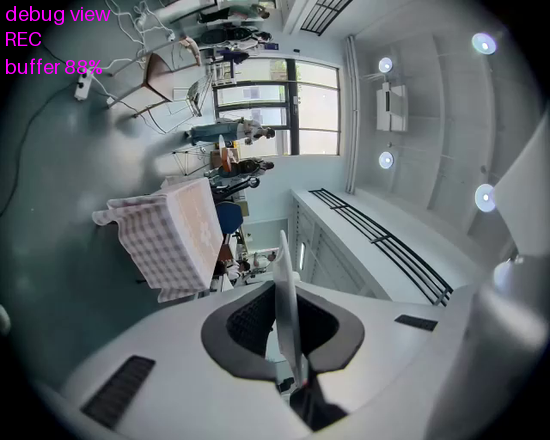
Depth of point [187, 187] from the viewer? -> 64 centimetres
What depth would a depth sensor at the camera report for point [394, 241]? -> 203 centimetres
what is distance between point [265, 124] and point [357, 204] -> 387 centimetres
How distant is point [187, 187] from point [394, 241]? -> 324 centimetres
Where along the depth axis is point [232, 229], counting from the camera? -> 171 centimetres
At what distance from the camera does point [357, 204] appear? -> 362 centimetres
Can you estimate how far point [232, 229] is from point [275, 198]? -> 303 centimetres
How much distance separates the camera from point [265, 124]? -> 360 centimetres
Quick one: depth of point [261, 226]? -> 499 centimetres
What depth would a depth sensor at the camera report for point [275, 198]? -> 455 centimetres
